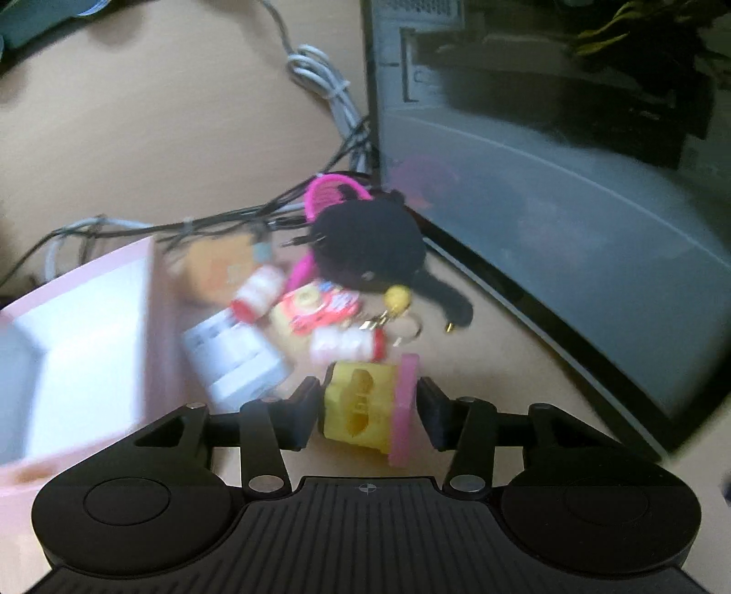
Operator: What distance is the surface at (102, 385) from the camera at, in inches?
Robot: ~7.9 inches
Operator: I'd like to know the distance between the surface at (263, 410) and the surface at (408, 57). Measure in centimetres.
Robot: ~33.3 centimetres
